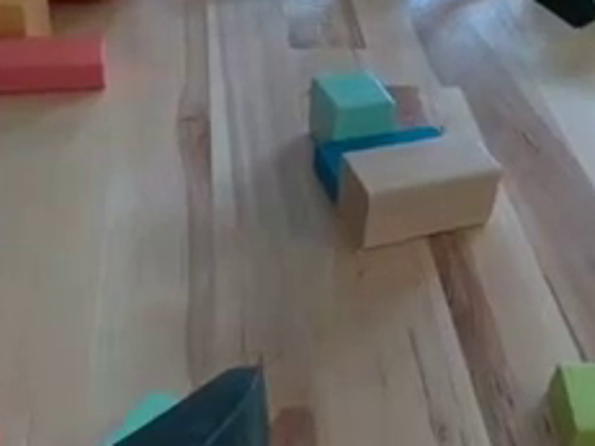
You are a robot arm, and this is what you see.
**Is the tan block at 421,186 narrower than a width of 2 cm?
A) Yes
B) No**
B

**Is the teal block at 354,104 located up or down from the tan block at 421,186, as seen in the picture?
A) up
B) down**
A

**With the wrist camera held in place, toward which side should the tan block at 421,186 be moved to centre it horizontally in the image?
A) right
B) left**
B

